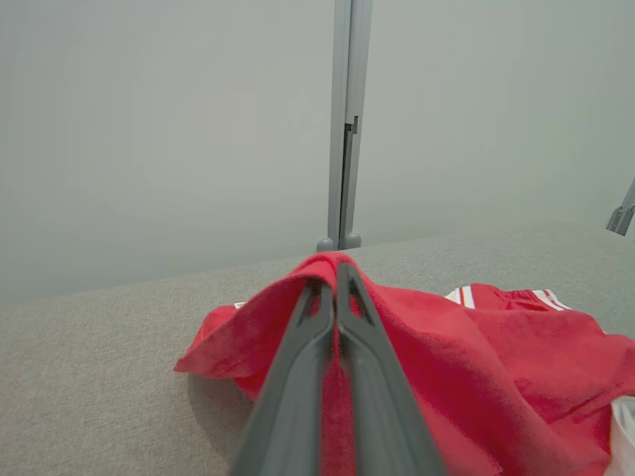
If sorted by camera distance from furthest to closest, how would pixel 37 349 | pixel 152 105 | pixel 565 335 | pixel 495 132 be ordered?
pixel 495 132
pixel 152 105
pixel 37 349
pixel 565 335

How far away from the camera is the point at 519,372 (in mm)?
215

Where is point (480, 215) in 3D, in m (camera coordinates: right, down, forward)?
(0.433, -0.060, 0.867)

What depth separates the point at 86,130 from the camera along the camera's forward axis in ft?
1.695

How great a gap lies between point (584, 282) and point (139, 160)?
0.664m

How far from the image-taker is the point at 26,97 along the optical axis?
473 millimetres

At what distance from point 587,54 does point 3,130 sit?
1.145m

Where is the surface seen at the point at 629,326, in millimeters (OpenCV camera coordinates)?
(316, 91, 313)

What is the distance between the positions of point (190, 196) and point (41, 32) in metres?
0.297

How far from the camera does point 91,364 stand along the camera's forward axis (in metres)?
0.283

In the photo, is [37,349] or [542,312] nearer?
[542,312]

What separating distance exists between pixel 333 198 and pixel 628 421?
0.577 metres

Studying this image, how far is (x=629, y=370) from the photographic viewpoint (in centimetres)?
21.1

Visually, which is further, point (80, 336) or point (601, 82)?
point (601, 82)

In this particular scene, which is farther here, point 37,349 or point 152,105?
point 152,105

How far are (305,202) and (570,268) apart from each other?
46.4 centimetres

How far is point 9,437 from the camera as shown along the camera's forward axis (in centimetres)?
22.5

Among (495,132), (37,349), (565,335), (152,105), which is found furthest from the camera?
(495,132)

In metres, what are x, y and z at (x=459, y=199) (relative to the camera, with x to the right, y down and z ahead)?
(0.355, -0.096, 0.821)

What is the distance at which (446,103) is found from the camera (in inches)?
26.88

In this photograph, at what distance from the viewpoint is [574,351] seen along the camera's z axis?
22.9 centimetres

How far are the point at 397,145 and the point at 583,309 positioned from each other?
47.0 centimetres

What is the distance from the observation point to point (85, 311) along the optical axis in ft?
1.146
